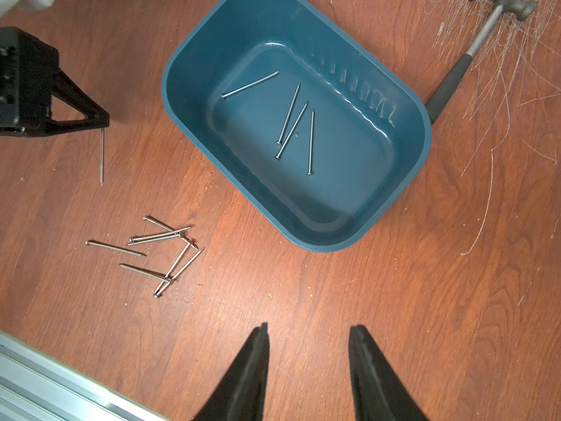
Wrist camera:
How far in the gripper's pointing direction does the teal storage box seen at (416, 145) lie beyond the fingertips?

6.1 inches from the fingertips.

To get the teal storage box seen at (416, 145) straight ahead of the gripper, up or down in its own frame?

It's up.

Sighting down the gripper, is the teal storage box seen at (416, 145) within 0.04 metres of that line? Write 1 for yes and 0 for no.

0

